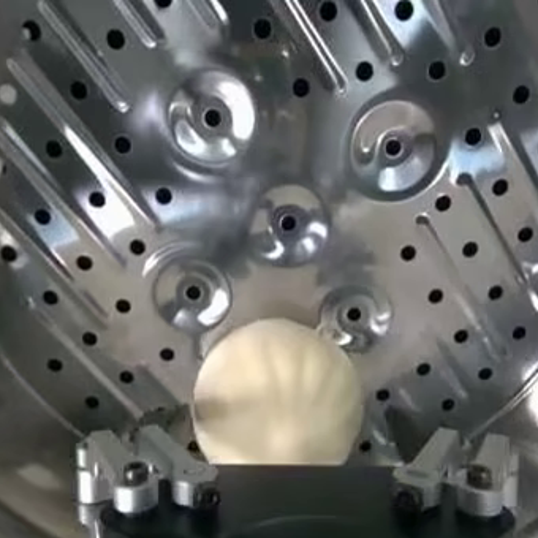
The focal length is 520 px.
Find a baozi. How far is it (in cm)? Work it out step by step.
Location: (276, 394)
Edges: (193, 391), (361, 391)
Size in pixels = 361 - 193 = 168 px
Actual size: about 7.9 cm
Distance = focal length * actual size / size in pixels = 520 * 7.9 / 168 = 24.5 cm
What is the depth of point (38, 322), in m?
0.234
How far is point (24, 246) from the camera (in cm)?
22.1
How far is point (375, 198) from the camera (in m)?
0.217
